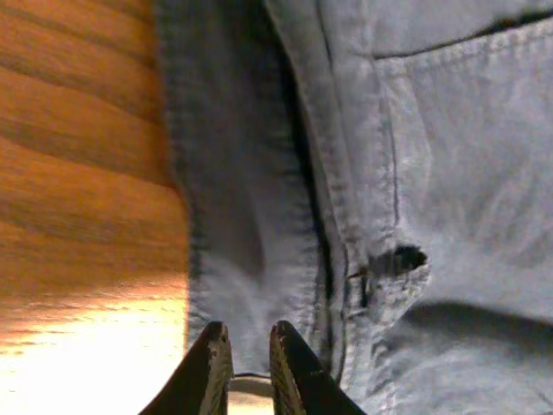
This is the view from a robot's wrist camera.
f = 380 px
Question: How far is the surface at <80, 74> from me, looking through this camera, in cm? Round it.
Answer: 9 centimeters

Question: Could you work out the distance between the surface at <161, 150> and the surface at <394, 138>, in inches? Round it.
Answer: 3 inches

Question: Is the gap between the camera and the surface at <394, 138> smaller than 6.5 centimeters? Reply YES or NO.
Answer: NO

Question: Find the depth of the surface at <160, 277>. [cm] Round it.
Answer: 11 centimeters

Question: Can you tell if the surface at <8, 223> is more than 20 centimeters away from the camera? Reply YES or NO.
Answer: NO

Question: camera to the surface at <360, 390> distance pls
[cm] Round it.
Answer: 15 centimeters

